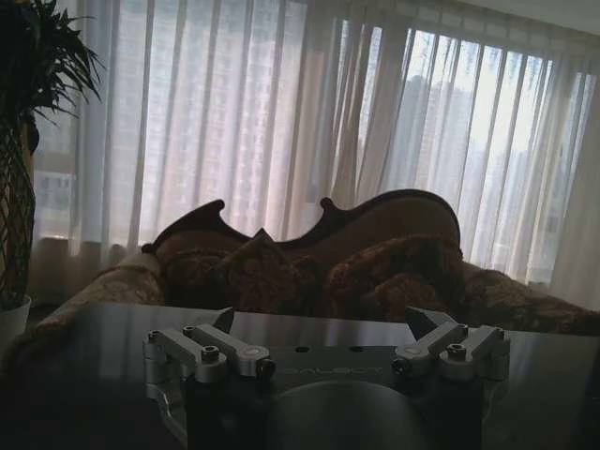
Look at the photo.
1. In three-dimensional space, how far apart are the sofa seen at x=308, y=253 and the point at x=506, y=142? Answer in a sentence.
Going straight from the sofa seen at x=308, y=253 to the point at x=506, y=142 covers 6.3 ft.
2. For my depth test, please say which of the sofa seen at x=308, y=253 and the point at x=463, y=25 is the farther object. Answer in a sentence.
Of the sofa seen at x=308, y=253 and the point at x=463, y=25, the one with the larger depth is the point at x=463, y=25.
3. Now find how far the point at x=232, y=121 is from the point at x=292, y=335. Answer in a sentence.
The point at x=232, y=121 lies at a distance from the point at x=292, y=335 of about 6.7 ft.
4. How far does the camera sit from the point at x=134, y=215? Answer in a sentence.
The picture puts the point at x=134, y=215 at a depth of 7.8 ft.
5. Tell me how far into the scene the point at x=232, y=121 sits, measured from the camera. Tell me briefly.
The scene depth at the point at x=232, y=121 is 7.9 ft.
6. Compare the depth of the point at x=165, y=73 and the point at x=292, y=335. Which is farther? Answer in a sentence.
When the point at x=165, y=73 and the point at x=292, y=335 are compared by camera distance, the farther is the point at x=165, y=73.
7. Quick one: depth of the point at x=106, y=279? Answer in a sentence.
The z-distance from the camera to the point at x=106, y=279 is 4.5 ft.
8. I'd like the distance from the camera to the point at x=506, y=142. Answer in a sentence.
The z-distance from the camera to the point at x=506, y=142 is 9.1 ft.
